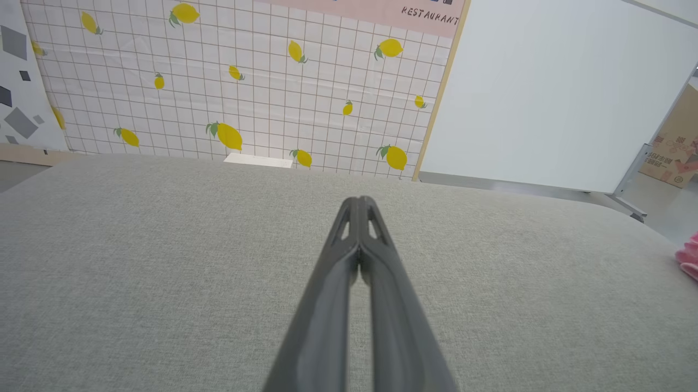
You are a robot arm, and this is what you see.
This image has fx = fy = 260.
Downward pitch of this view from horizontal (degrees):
32 degrees
